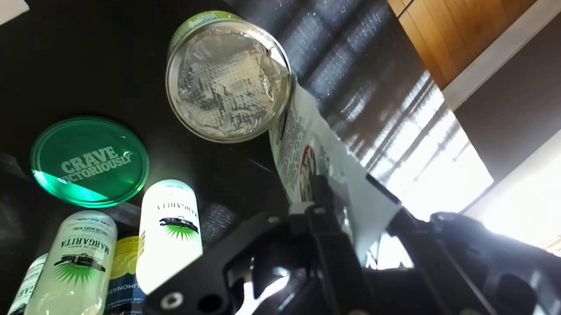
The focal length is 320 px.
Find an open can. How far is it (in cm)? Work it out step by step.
Position in the image: (228, 83)
Edge pixels: (166, 72), (291, 83)
Apparent span = sqrt((291 - 166)^2 + (83 - 72)^2) = 125 px
True span ≈ 8.9 cm
Depth = focal length * true span / apparent span = 320 * 8.9 / 125 = 22.8 cm
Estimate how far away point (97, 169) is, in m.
0.285
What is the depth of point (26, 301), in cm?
26.5
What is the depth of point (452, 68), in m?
1.430
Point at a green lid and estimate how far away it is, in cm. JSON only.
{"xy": [90, 161], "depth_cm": 27.9}
